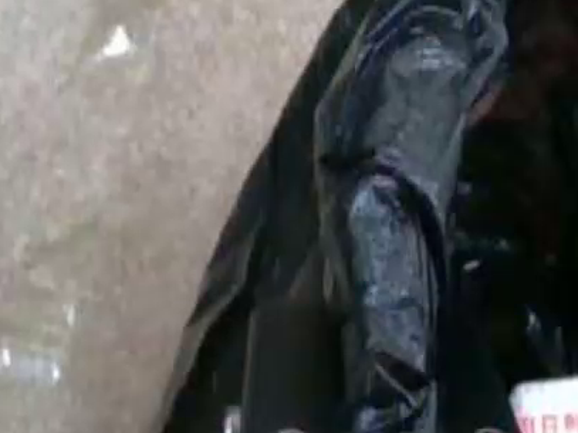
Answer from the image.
Input: Find the depth of pixel (358, 406). Give it in centimeters. Digits only.
Output: 9.4
Input: depth of pixel (432, 206)
Give it in centimeters. Digits only.
Output: 10.8
Input: Is pixel (182, 50) more distant from the camera than 30 centimeters? True or false?
Output: true
Input: Pixel (161, 132) — depth? Give it in centimeters. Digits only.
Output: 43.5
